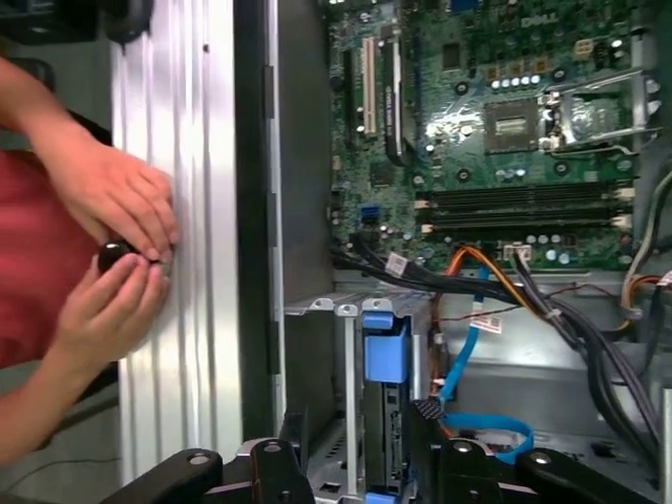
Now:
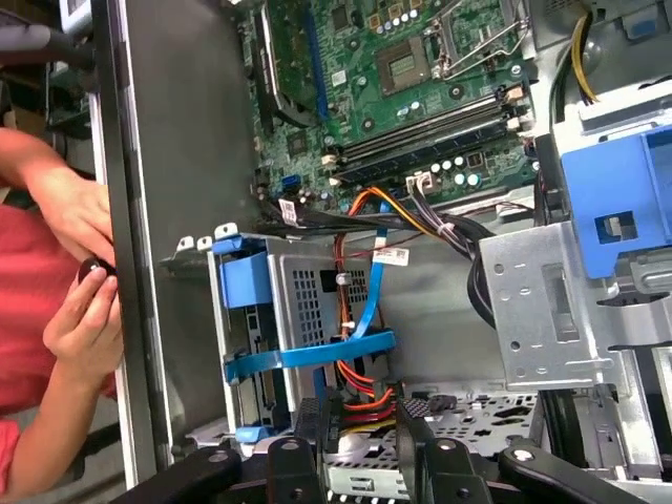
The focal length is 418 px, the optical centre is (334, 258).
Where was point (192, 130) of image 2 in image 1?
[300, 157]
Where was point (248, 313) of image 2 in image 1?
[386, 387]
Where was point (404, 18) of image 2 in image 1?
[525, 81]
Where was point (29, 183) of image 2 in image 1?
[33, 136]
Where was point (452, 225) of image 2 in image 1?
[559, 311]
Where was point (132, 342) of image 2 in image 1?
[254, 397]
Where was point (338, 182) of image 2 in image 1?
[430, 230]
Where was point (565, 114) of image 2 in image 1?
[659, 217]
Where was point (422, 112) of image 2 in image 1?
[522, 178]
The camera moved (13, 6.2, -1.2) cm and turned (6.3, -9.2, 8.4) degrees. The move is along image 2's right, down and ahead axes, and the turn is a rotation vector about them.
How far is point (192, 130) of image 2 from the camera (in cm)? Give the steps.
Same point in image 1: (300, 157)
Lens distortion: small
Without the rotation = (300, 157) rotated by (-6.3, 9.2, -8.4) degrees = (356, 206)
Parallax in x = 356 - 192 = 164 px
Pixels from centre = 356 - 334 = 22 px
Depth = (focal length * move right - pixels from centre * move ahead) / parallax = (418 * 13 - 22 * (-1.2)) / 164 = (5434 - (-26.4)) / 164 = 5460.4 / 164 = 33.3 cm
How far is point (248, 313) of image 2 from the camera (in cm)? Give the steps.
Same point in image 1: (386, 387)
Lens distortion: small
Without the rotation = (386, 387) rotated by (-6.3, 9.2, -8.4) degrees = (483, 430)
Parallax in x = 483 - 248 = 235 px
Pixels from centre = 483 - 334 = 149 px
Depth = (focal length * move right - pixels from centre * move ahead) / parallax = (418 * 13 - 149 * (-1.2)) / 235 = (5434 - (-178.8)) / 235 = 5612.8 / 235 = 23.9 cm
